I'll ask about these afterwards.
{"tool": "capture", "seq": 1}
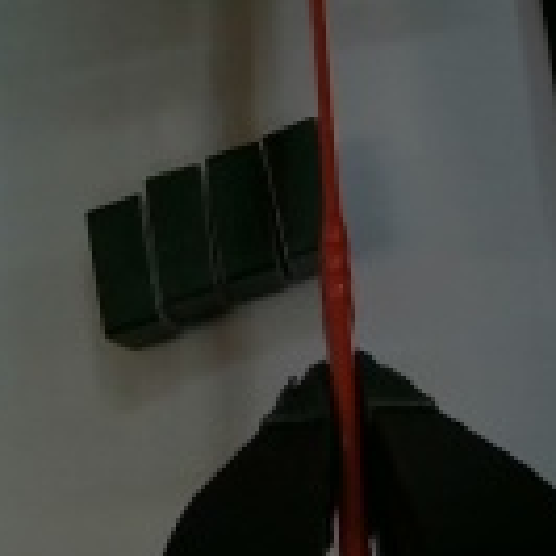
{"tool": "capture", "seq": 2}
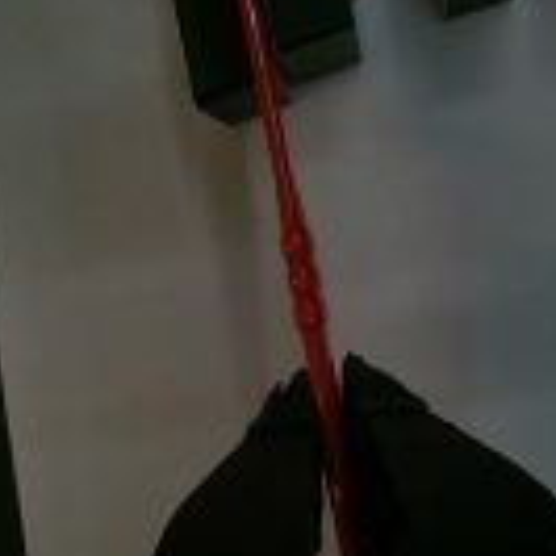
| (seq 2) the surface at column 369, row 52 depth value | 178mm |
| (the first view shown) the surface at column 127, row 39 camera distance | 273mm |
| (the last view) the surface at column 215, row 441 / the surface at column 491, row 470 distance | 114mm |
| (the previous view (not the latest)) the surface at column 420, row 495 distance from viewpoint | 84mm |
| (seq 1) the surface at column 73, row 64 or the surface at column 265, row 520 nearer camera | The surface at column 265, row 520 |
